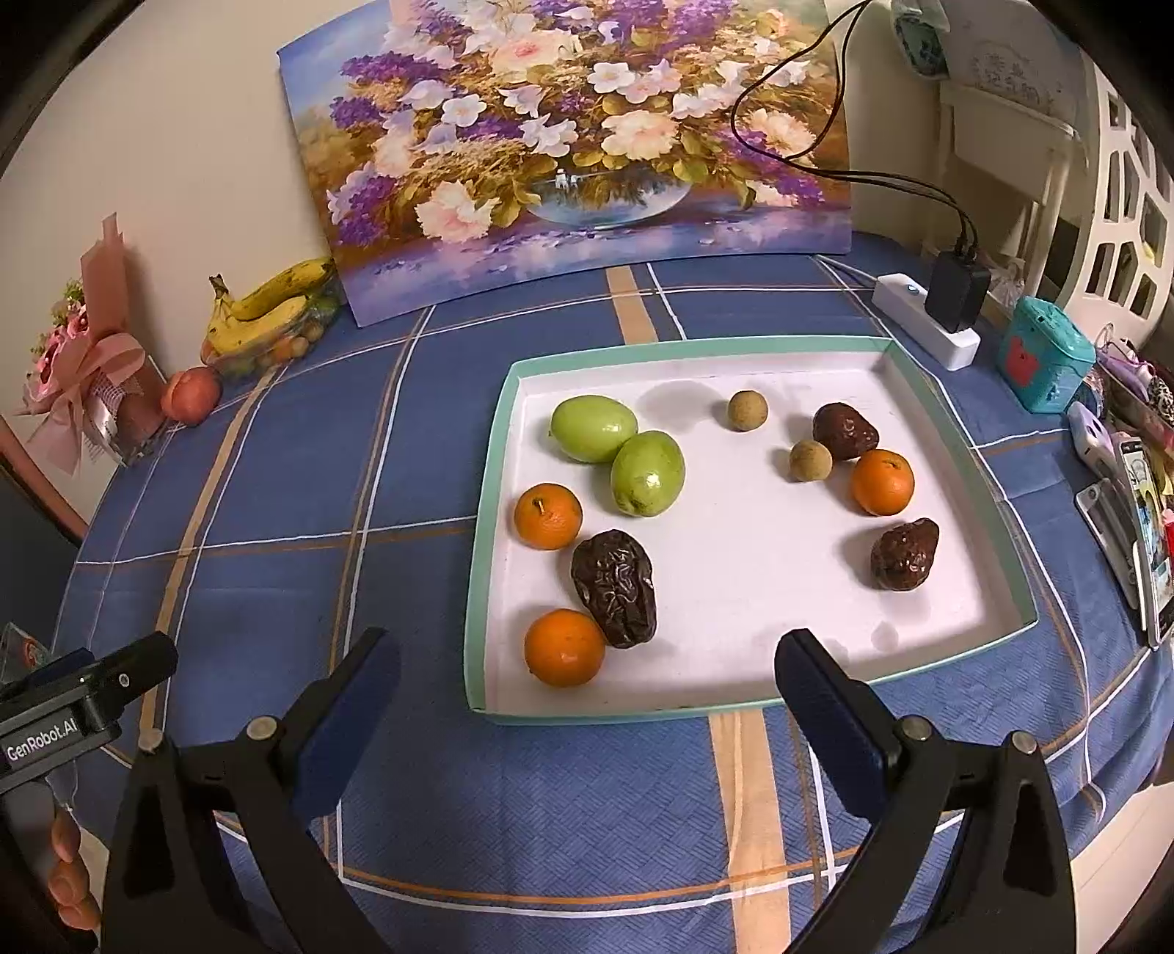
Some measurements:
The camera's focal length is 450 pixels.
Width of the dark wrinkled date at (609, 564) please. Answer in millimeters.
around 33 mm
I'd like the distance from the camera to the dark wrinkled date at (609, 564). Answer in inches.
around 7.9 in
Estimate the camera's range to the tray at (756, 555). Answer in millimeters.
around 223 mm
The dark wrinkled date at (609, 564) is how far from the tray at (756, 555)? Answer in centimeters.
around 8.2 cm
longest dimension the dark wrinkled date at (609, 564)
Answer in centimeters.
around 5.3 cm
